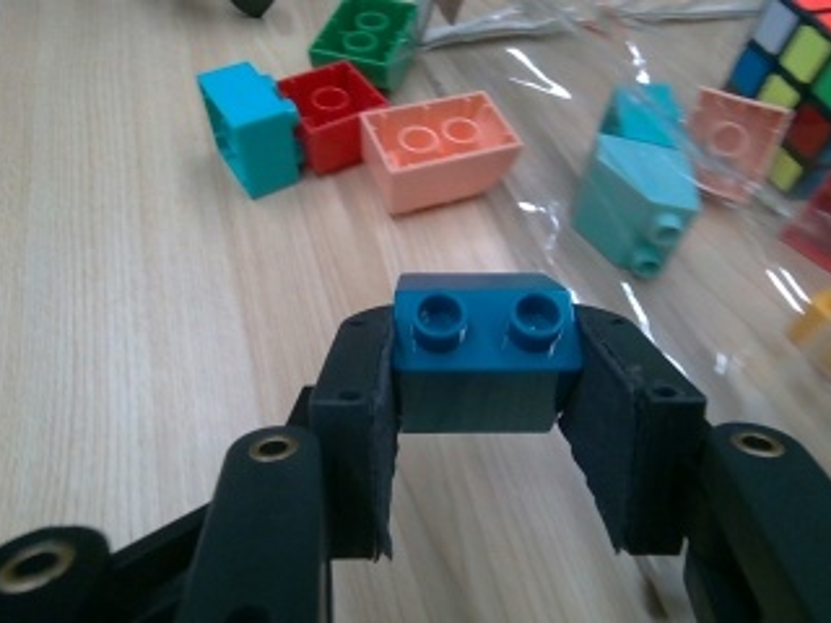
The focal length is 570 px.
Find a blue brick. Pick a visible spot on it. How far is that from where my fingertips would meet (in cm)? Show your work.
Where the fingertips would meet: pixel (480, 355), depth ≈ 11.2 cm
Blue brick: pixel (255, 118), depth ≈ 17.7 cm
Ahead = object depth - fingertip depth = 17.7 - 11.2 = 6.5 cm
Right of the fingertips ≈ -6.5 cm
Down from the fingertips ≈ -7.0 cm
Total distance = sqrt(ahead^2 + right^2 + down^2) = sqrt(6.5^2 + (-6.5)^2 + (-7.0)^2) = 11.6 cm
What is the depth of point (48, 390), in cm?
15.5
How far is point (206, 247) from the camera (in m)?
0.186
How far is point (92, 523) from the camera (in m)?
0.137
